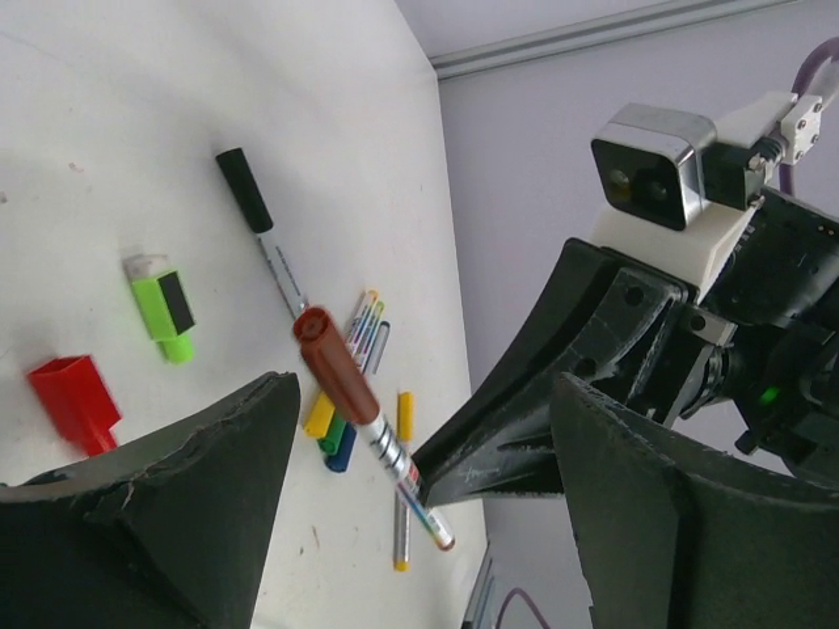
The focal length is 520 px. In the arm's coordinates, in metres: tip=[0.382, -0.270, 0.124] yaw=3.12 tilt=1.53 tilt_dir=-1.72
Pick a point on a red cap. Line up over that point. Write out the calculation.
Red cap: at (68, 385)
Where the gripper would land: (130, 415)
Error right in the picture ≈ -0.033 m
Error up in the picture ≈ -0.005 m (measured in the arm's xy plane; from this camera angle, the point appears above the landing spot)
Picture right, in the arm's axes = (cos(yaw), sin(yaw)) = (cos(3.12), sin(3.12)) = (-1.000, 0.022)
Picture up, in the arm's axes = (-sin(yaw), cos(yaw)) = (-0.022, -1.000)
Move = error right · picture right + error up · picture up = -0.033 · (-1.000, 0.022) + (-0.005) · (-0.022, -1.000) = (0.033, 0.004) m
Goal = tip + move = (0.382, -0.270) + (0.033, 0.004) = (0.415, -0.266) m
Length of the move = √(0.033² + 0.004²) = 0.033 m
Lined up to begin with (within 0.02 m)? 0.033 ≥ 0.02, so no
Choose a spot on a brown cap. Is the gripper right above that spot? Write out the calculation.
Brown cap: at (324, 353)
Where the gripper would land: (130, 415)
Error right in the picture ≈ -0.025 m (measured in the arm's xy plane; from this camera angle, the point appears right of the landing spot)
Error up in the picture ≈ -0.002 m
Picture right, in the arm's axes = (cos(yaw), sin(yaw)) = (cos(3.12), sin(3.12)) = (-1.000, 0.022)
Picture up, in the arm's axes = (-sin(yaw), cos(yaw)) = (-0.022, -1.000)
Move = error right · picture right + error up · picture up = -0.025 · (-1.000, 0.022) + (-0.002) · (-0.022, -1.000) = (0.025, 0.001) m
Goal = tip + move = (0.382, -0.270) + (0.025, 0.001) = (0.407, -0.269) m
Length of the move = √(0.025² + 0.001²) = 0.025 m
Lined up (within 0.02 m)? 0.025 ≥ 0.02, so no
